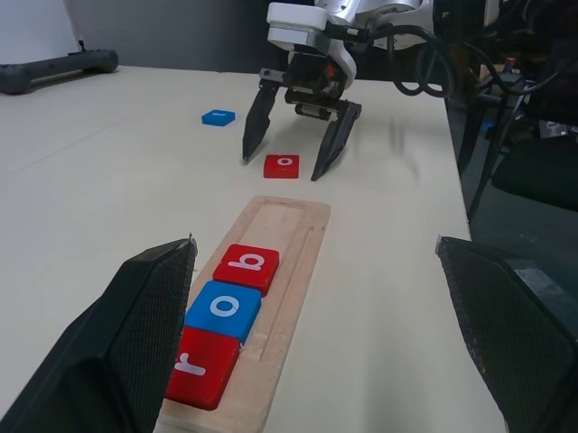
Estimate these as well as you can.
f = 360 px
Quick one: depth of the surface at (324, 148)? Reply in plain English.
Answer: The camera sees the surface at (324, 148) at a depth of 34.7 centimetres.
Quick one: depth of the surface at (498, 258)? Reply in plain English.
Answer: The camera sees the surface at (498, 258) at a depth of 7.7 centimetres.
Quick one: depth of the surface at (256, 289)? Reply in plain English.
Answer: The camera sees the surface at (256, 289) at a depth of 20.5 centimetres.
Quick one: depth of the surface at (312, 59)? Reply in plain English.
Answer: The camera sees the surface at (312, 59) at a depth of 33.1 centimetres.
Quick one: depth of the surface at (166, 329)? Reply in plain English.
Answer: The camera sees the surface at (166, 329) at a depth of 8.0 centimetres.
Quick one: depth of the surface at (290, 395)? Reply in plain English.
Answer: The camera sees the surface at (290, 395) at a depth of 16.1 centimetres.
